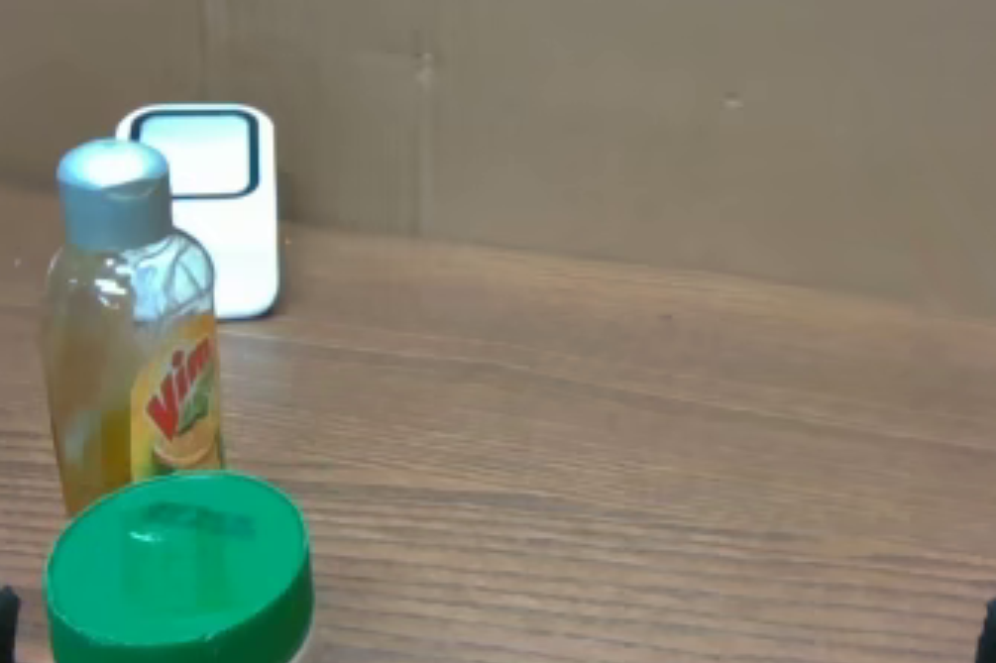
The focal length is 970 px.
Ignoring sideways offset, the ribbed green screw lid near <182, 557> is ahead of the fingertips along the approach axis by 12.2 centimeters.
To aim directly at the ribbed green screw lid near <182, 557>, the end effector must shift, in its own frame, down.
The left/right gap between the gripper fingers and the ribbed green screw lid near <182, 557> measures 8.7 centimeters to the left.
